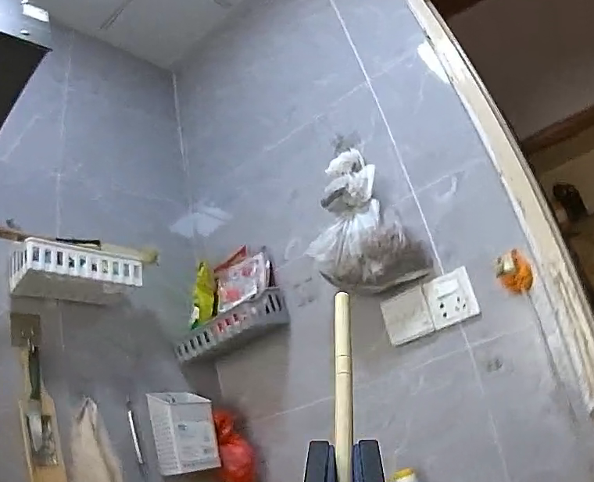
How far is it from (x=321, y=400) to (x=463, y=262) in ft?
1.25

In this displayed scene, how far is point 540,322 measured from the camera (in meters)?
0.68

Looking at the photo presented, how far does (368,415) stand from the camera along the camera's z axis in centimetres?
82.4

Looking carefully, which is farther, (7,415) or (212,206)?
(212,206)

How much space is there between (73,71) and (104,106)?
144mm

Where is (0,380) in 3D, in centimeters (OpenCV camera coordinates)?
(-51.8, 21.2, 69.0)

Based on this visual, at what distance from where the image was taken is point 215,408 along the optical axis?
1042 millimetres

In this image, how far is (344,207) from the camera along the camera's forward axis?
0.87 metres

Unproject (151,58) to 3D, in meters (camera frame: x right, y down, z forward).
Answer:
(-0.482, -0.618, 1.465)

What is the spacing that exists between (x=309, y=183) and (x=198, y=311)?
0.36 metres

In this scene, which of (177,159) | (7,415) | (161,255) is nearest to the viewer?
(7,415)

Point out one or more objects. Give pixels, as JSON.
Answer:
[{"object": "pale wooden chopstick", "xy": [341, 371]}]

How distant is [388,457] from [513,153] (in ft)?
1.92

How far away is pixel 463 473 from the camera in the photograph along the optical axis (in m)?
0.69

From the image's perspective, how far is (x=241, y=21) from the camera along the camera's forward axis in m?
1.35

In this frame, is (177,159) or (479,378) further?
(177,159)

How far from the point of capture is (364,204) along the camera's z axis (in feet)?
2.79

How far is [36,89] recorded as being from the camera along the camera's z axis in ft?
3.44
